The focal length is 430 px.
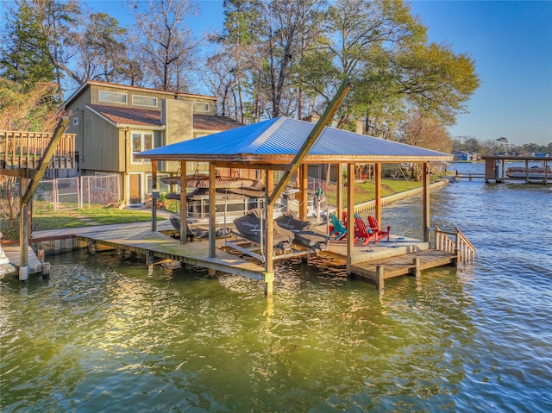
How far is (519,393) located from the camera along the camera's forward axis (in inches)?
295

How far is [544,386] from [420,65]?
3352 cm

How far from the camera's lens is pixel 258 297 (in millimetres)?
12031

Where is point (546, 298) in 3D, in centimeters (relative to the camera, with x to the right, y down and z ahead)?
(775, 265, 1227)

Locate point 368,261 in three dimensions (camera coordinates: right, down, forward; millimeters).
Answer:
(3034, 1806, 14008)

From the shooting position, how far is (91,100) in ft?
101

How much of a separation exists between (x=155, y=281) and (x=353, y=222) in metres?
6.50

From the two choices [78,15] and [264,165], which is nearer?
[264,165]

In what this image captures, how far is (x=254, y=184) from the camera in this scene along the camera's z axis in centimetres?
1914

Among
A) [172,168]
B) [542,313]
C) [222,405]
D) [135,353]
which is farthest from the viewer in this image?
[172,168]

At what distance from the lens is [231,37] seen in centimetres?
4844

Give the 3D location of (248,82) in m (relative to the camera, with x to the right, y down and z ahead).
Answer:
(-3.17, -14.49, 49.94)

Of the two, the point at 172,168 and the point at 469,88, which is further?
the point at 469,88

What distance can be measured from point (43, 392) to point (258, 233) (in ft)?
22.6

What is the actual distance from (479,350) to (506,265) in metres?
8.29

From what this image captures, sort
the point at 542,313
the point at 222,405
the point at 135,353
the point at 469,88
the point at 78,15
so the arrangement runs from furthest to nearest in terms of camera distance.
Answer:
the point at 78,15, the point at 469,88, the point at 542,313, the point at 135,353, the point at 222,405

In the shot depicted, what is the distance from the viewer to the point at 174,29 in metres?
44.2

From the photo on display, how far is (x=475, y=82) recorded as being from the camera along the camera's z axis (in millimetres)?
36781

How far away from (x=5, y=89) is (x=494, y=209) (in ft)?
115

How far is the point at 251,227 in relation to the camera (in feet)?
43.2

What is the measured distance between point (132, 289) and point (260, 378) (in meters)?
6.40

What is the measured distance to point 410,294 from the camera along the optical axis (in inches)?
492

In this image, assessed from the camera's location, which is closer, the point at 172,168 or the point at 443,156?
the point at 443,156
